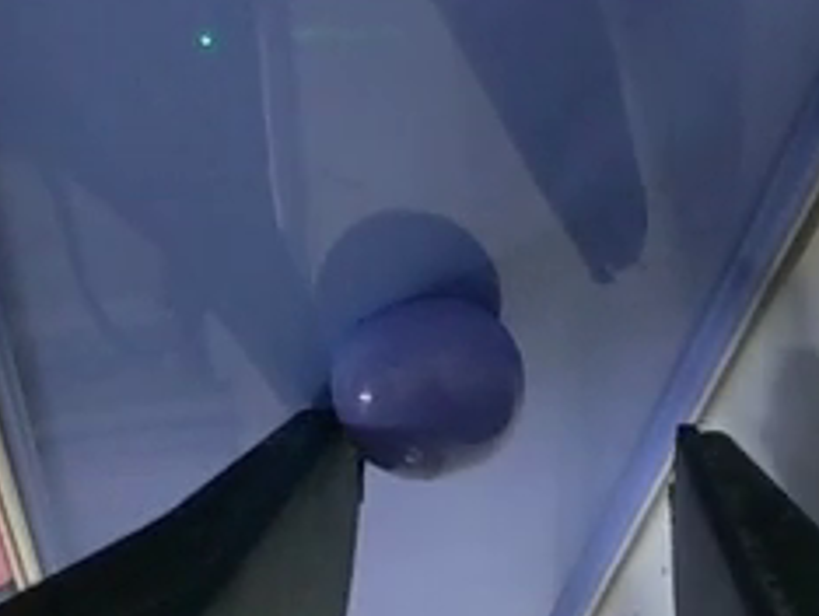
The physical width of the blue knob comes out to 0.018 m.
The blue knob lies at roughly 0.129 m from the camera.
